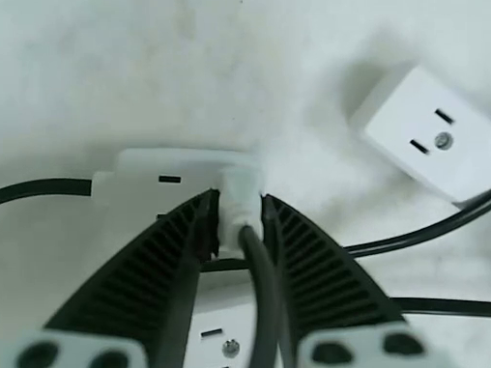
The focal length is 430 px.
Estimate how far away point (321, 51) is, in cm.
15.1
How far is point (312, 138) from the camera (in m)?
0.151
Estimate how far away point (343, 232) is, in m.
0.153
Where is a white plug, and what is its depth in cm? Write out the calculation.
Position in the image: (447, 144)
Edges: (410, 175), (465, 100)
Apparent size = √((465 − 410)² + (175 − 100)²) = 93 px
Physical size ≈ 2.8 cm
Distance = focal length × physical size ÷ apparent size = 430 × 2.8 ÷ 93 = 12.9 cm
